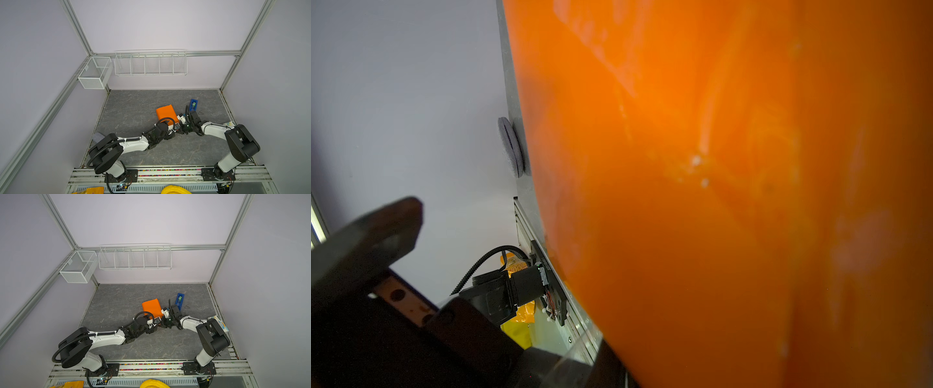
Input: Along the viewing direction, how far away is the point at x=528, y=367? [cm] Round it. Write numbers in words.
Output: twelve centimetres
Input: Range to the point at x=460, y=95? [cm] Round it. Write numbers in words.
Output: fifty-two centimetres
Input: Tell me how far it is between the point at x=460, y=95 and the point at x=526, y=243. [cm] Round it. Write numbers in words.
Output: thirty-nine centimetres
